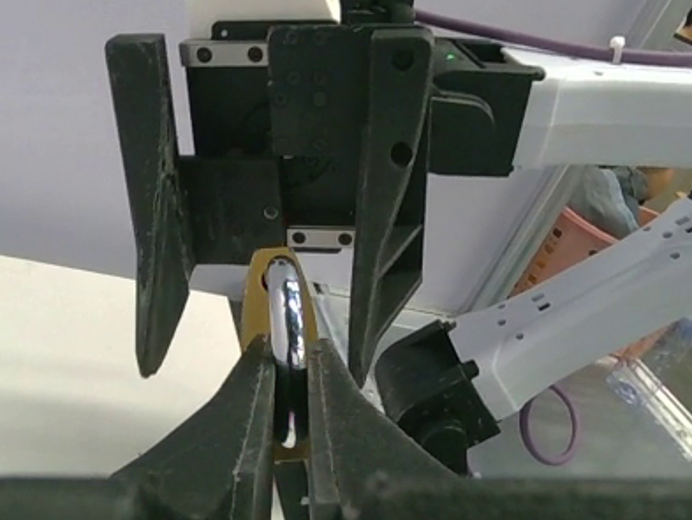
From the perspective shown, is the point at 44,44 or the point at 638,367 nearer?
the point at 44,44

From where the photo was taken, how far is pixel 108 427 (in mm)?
493

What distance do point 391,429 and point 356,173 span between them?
195 millimetres

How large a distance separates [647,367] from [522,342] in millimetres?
511

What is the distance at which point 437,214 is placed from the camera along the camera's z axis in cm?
81.1

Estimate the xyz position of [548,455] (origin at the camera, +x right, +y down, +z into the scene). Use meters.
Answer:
(0.205, 0.199, 0.705)

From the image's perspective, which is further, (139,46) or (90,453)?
(90,453)

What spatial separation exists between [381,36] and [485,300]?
681 millimetres

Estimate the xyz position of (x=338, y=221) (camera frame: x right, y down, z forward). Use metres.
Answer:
(-0.003, -0.017, 0.294)

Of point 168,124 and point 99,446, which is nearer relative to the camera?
point 168,124

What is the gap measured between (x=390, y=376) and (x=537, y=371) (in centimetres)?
10.2

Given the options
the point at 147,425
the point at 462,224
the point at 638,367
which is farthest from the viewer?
the point at 638,367

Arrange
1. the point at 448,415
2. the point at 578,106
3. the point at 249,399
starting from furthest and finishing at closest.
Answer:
the point at 448,415 > the point at 578,106 > the point at 249,399

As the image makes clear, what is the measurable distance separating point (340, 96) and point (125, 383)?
36.8 cm

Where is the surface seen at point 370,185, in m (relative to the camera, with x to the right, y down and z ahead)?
(0.008, -0.025, 0.237)

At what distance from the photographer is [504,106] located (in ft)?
1.137

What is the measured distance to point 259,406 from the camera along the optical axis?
0.101 m

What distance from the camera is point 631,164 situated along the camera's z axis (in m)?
0.391

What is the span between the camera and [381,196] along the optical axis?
237 mm

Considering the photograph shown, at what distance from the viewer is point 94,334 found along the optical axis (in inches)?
22.47

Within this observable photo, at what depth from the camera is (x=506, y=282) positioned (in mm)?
869

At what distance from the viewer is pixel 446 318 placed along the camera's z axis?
0.874m
